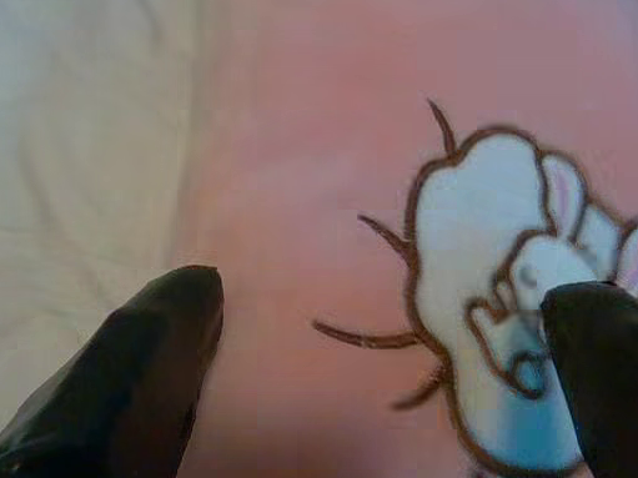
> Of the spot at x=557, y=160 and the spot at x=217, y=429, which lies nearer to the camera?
the spot at x=217, y=429
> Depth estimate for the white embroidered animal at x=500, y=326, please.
about 11.0 cm
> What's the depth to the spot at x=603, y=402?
about 7.8 cm
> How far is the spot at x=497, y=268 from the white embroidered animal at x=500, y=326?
about 1.4 cm
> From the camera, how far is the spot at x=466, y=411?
about 10.3 cm
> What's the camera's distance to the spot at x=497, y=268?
about 11.6 cm
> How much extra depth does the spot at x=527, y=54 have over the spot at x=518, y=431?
about 3.6 cm
